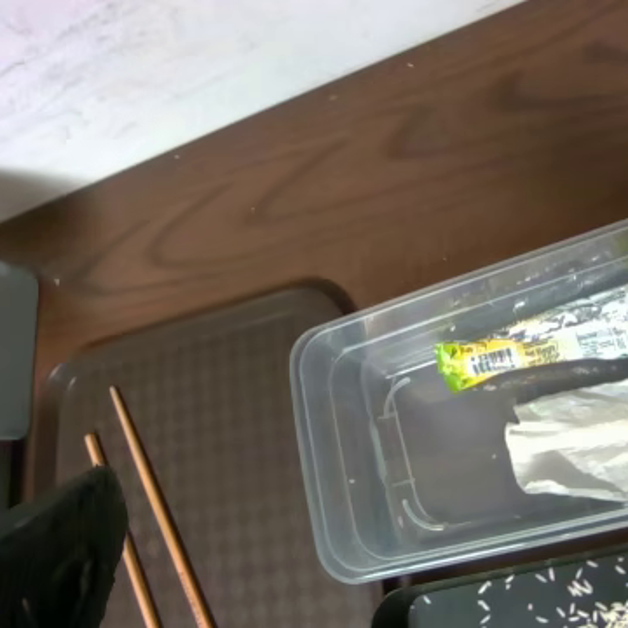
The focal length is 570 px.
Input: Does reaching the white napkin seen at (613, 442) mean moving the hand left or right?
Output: right
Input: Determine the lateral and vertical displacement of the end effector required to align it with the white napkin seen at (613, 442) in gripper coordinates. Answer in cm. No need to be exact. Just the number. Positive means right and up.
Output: [12, -13]
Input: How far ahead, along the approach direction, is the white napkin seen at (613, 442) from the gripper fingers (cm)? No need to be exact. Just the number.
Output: 19
